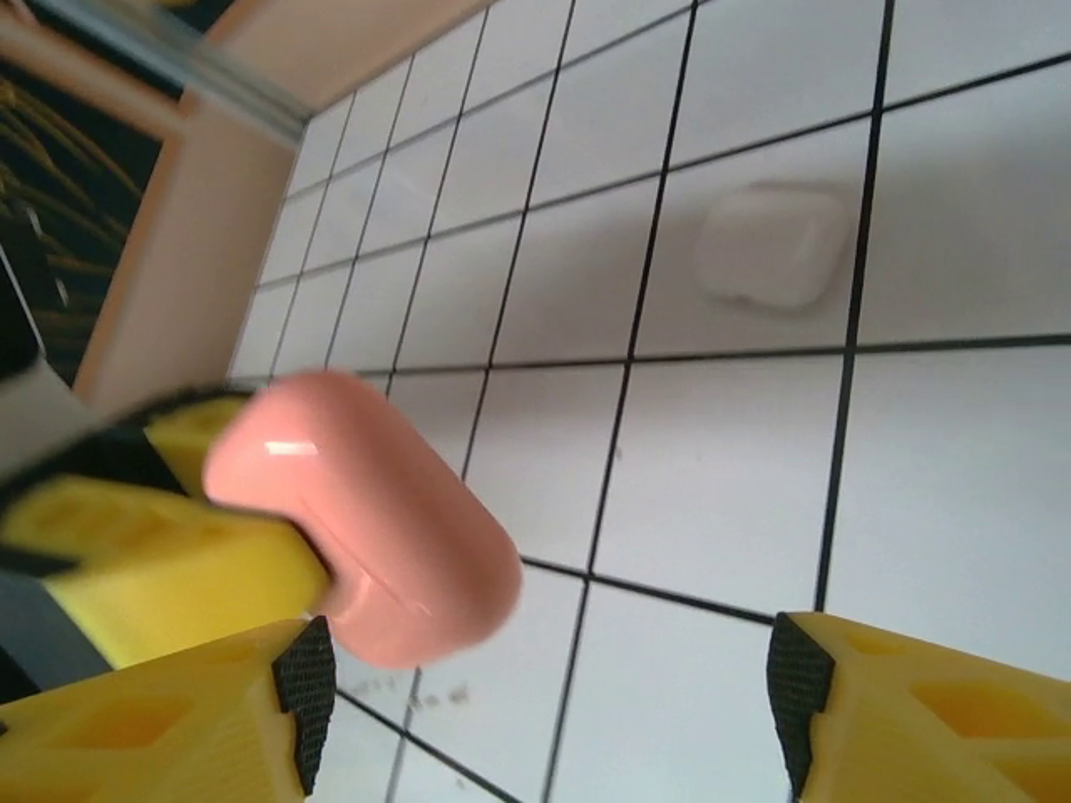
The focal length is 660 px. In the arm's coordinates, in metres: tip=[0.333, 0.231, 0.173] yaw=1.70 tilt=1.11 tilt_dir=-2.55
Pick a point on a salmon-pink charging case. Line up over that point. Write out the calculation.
Salmon-pink charging case: at (318, 452)
Going straight down, the gripper lands at: (904, 695)
Gap right in the picture ≈ -0.026 m
Gap up in the picture ≈ 0.031 m
Picture right, in the arm's axes = (cos(yaw), sin(yaw)) = (cos(1.70), sin(1.70)) = (-0.129, 0.992)
Picture up, in the arm's axes = (-sin(yaw), cos(yaw)) = (-0.992, -0.129)
Move = gap right × picture right + gap up × picture up = -0.026 × (-0.129, 0.992) + 0.031 × (-0.992, -0.129) = (-0.027, -0.030) m
Goal = tip + move = (0.333, 0.231) + (-0.027, -0.030) = (0.306, 0.201) m
Distance to move = √((-0.027)² + (-0.030)²) = 0.040 m
Lined up before moving (within 0.02 m)? 0.040 ≥ 0.02, so no
